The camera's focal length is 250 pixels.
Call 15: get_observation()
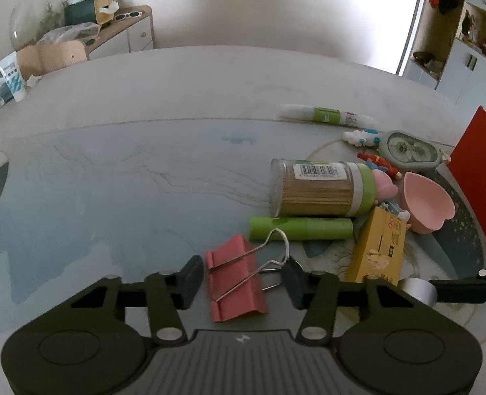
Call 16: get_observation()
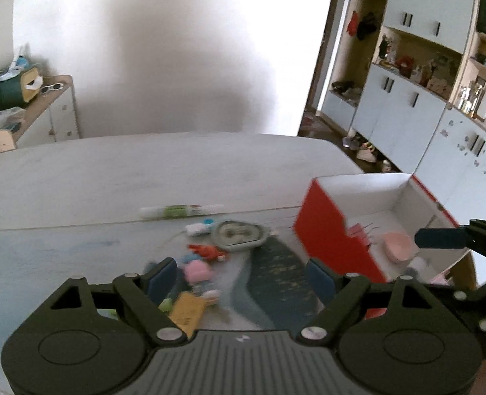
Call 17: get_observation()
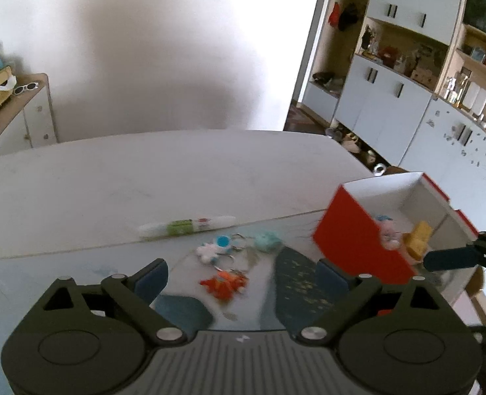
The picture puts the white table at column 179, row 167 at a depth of 441 mm.
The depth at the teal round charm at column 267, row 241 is 324 mm.
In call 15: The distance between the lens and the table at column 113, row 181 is 226 mm.
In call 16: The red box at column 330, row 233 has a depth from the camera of 318 mm.
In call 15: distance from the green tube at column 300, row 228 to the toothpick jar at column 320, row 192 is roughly 31 mm
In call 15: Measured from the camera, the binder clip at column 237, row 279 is 154 mm away.
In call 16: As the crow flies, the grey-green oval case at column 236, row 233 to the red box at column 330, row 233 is 133 mm.
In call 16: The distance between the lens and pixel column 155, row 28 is 859 mm.
